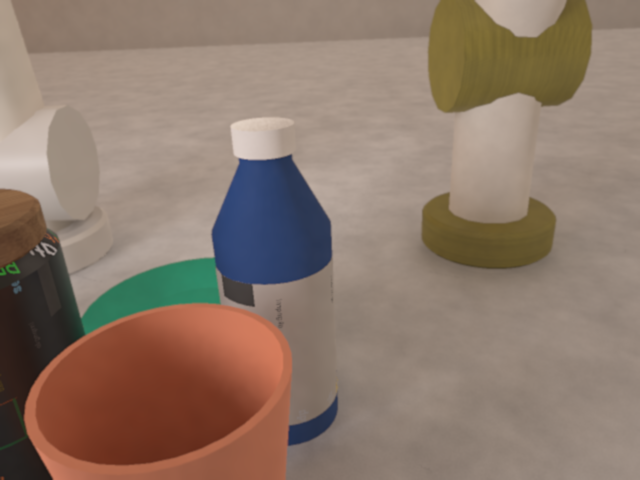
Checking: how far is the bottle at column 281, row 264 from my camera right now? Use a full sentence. The z-distance from the camera to the bottle at column 281, row 264 is 24.5 centimetres.
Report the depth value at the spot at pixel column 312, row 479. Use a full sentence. The camera is separated from the spot at pixel column 312, row 479 by 27.0 centimetres.
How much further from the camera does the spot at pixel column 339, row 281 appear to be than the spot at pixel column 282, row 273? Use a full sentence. Along the optical axis, the spot at pixel column 339, row 281 is offset behind the spot at pixel column 282, row 273 by 21.2 centimetres.
